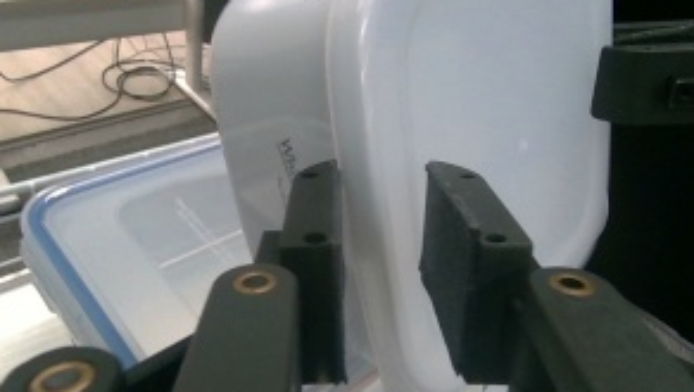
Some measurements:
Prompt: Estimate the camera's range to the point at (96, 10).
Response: 158.0 centimetres

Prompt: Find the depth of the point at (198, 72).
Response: 189.3 centimetres

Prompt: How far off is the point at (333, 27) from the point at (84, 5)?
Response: 171.6 centimetres

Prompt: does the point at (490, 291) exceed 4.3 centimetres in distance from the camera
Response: yes

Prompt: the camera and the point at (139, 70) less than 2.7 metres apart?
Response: yes

